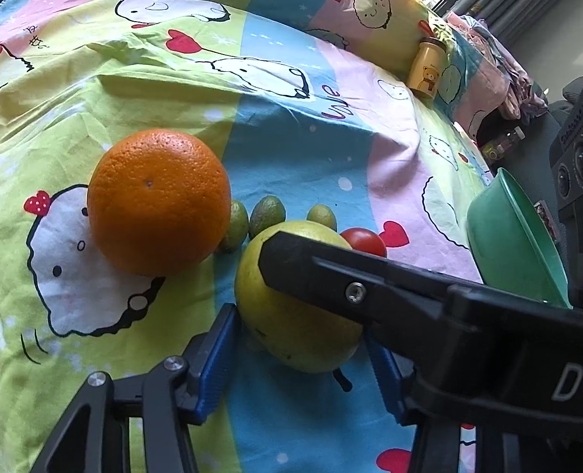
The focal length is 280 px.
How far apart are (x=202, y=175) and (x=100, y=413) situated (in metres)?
0.087

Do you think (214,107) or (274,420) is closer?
(274,420)

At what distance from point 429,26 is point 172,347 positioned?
0.701 metres

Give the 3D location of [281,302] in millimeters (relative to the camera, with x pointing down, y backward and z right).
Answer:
(23, -93, -4)

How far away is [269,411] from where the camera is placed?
0.343 ft

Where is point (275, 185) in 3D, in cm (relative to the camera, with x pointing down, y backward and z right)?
(-3.2, -17.4, -1.0)

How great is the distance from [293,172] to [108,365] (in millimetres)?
157

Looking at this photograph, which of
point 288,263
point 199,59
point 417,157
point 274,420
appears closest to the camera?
point 288,263

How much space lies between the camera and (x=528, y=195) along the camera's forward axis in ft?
1.868

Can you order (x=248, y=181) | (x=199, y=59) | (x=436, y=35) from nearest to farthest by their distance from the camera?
1. (x=248, y=181)
2. (x=199, y=59)
3. (x=436, y=35)

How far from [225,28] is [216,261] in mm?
300

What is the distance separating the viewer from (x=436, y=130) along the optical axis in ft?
1.315

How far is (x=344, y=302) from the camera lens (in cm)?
6.4

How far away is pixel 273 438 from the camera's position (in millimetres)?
97

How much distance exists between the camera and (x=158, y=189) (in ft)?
0.287

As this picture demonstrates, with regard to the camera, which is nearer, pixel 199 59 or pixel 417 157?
pixel 199 59

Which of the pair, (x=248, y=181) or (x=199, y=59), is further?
(x=199, y=59)

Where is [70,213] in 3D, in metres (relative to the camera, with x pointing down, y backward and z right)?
(-0.010, -0.090, -0.095)

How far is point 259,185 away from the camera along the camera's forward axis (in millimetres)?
169

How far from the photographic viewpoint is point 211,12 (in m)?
0.266

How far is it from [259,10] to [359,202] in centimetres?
41.4

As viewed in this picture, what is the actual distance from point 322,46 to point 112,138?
373 millimetres

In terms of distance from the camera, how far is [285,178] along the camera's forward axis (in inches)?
7.09
